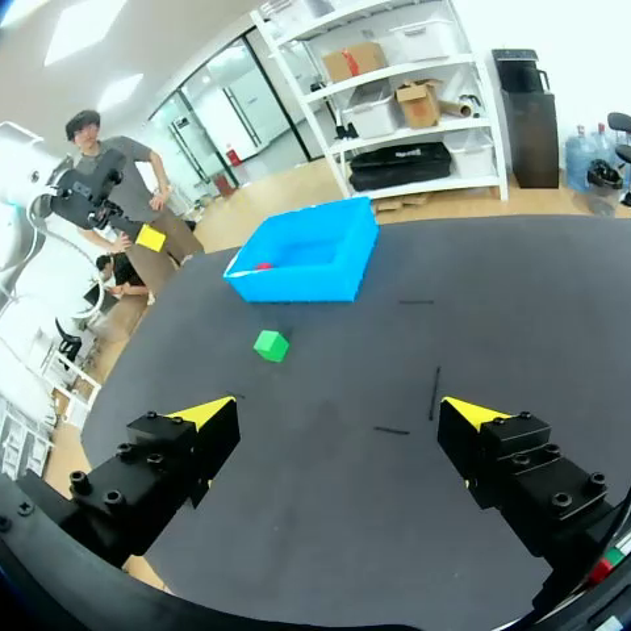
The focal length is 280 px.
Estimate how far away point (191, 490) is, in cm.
5.4
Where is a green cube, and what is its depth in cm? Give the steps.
Position in the image: (272, 345)
Edges: (256, 337), (285, 353)
Span in pixels = √((285 - 256)² + (353 - 337)²) = 33 px
True span ≈ 4.5 cm
Distance = focal length × true span / span in pixels = 280 × 4.5 / 33 = 38.2 cm
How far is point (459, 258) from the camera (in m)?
0.366
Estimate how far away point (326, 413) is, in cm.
29.0
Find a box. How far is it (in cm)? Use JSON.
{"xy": [299, 288], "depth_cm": 39.6}
